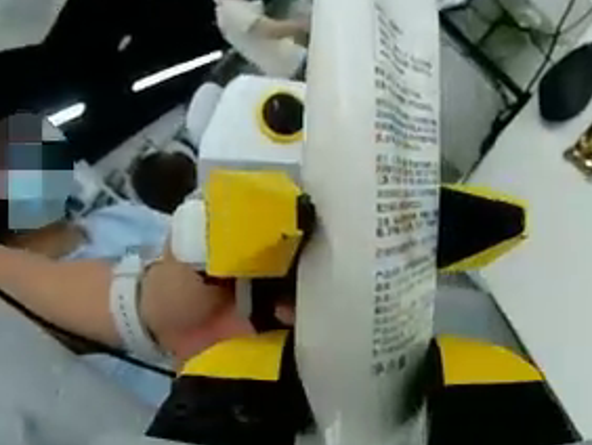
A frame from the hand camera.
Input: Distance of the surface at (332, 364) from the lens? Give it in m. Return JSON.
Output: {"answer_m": 0.098}
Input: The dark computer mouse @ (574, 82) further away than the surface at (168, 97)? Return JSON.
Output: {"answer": false}
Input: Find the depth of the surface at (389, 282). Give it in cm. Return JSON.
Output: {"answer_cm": 9.7}
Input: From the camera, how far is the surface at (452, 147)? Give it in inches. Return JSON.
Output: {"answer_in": 68.2}
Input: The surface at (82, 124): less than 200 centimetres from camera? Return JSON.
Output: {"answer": false}
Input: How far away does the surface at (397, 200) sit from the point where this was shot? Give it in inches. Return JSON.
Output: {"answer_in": 3.8}
